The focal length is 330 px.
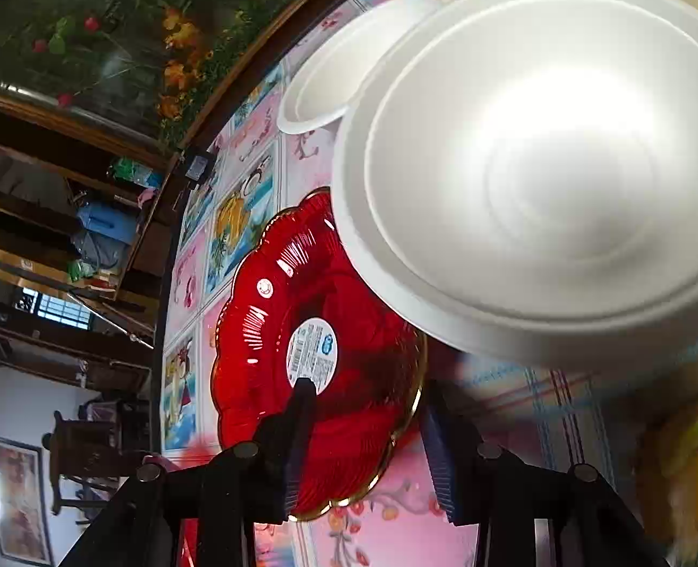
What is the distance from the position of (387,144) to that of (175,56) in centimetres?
128.6

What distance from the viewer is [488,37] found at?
0.099 m

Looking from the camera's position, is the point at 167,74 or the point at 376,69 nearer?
the point at 376,69

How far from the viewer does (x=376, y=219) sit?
0.338ft

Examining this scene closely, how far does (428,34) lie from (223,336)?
203 mm

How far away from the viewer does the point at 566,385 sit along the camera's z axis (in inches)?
3.41

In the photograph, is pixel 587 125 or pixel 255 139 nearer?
pixel 587 125

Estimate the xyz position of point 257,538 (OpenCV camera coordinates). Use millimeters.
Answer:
(-64, 167, 166)

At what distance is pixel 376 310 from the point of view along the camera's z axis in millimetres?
151

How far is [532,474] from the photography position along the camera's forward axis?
61mm

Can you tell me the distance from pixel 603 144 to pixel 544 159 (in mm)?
28

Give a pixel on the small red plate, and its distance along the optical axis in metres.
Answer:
(315,345), 0.174 metres

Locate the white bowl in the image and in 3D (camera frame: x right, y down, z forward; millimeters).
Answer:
(557,173), at (82, -45, 108)

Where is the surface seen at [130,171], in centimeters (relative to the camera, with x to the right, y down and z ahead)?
(-96.0, -50.9, 117.0)

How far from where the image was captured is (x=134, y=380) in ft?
10.864

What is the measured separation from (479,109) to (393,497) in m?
0.165

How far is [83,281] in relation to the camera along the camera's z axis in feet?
5.131

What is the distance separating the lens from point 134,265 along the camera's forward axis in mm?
1523

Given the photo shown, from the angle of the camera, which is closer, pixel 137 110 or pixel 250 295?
pixel 250 295
